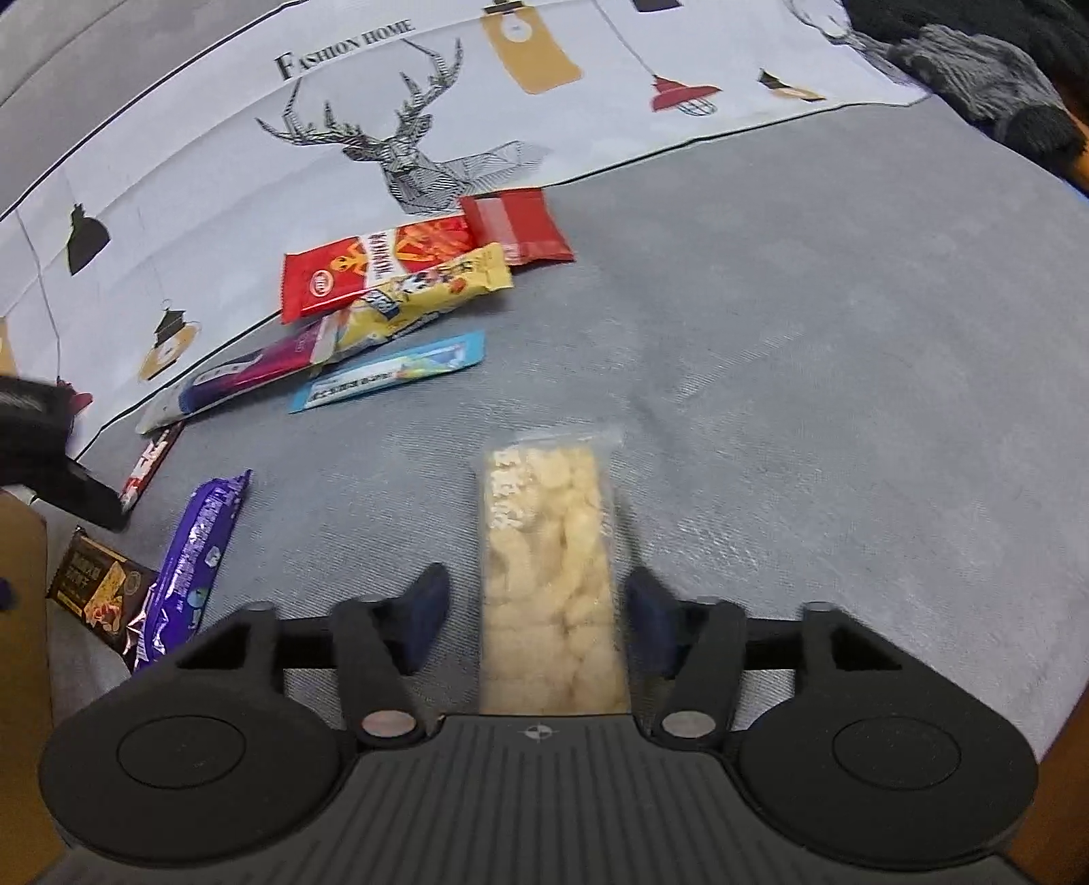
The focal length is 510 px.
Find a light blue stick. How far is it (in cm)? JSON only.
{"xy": [395, 372], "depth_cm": 19.5}
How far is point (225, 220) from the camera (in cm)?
29.7
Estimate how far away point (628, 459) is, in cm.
15.5
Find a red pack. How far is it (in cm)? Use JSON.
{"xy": [375, 266], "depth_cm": 22.4}
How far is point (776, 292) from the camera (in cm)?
18.3
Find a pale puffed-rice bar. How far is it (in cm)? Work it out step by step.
Location: (552, 545)
Opposite edges: (482, 574), (615, 574)
Apparent span = 615 - 482 = 133 px
Actual span ~ 3.3 cm
Distance from the camera = focal length * actual span / apparent span = 510 * 3.3 / 133 = 12.7 cm
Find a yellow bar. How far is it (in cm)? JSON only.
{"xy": [429, 293], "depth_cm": 20.6}
